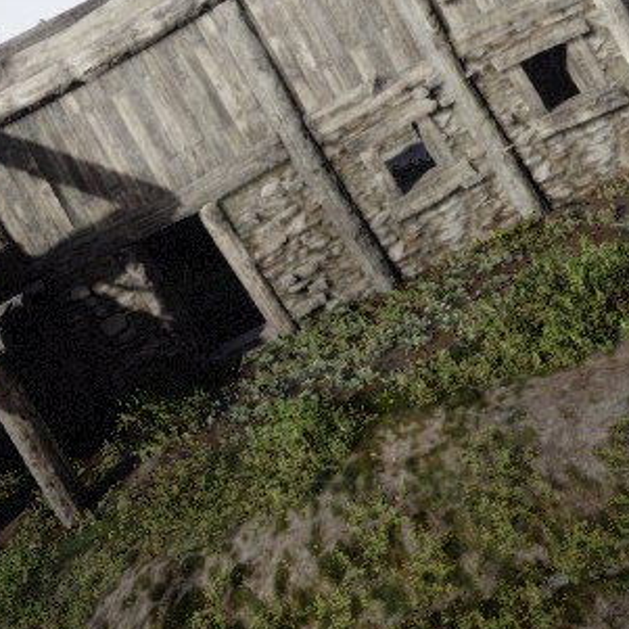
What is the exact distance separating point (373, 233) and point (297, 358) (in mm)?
2289

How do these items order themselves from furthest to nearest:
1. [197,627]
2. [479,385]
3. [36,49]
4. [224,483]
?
[36,49]
[224,483]
[479,385]
[197,627]

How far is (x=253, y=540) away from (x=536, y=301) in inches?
166

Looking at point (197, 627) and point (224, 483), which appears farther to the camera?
point (224, 483)

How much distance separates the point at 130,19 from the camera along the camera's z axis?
9.04 meters

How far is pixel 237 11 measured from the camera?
9110 mm

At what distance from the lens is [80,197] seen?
384 inches

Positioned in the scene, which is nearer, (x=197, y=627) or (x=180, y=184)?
(x=197, y=627)

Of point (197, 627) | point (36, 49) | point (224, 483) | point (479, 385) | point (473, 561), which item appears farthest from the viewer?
point (36, 49)

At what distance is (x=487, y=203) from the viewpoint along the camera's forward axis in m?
10.4

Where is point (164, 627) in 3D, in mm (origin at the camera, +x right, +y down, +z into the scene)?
(-1441, 2857, 6548)

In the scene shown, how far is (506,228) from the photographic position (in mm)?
10608

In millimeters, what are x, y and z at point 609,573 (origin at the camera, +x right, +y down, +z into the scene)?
(1999, 1742, 5208)

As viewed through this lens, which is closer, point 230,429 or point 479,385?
point 479,385

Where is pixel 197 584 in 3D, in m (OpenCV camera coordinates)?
(-1.18, 2.57, 6.83)

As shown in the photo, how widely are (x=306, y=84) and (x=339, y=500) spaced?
5.86 metres

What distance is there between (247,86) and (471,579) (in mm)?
6985

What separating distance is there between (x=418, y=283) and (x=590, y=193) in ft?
9.61

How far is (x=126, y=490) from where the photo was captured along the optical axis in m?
8.86

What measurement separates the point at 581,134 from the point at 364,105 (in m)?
3.32

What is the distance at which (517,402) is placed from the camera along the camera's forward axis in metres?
7.03

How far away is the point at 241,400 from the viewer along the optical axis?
32.0 ft

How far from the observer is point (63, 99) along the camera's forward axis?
30.6 feet
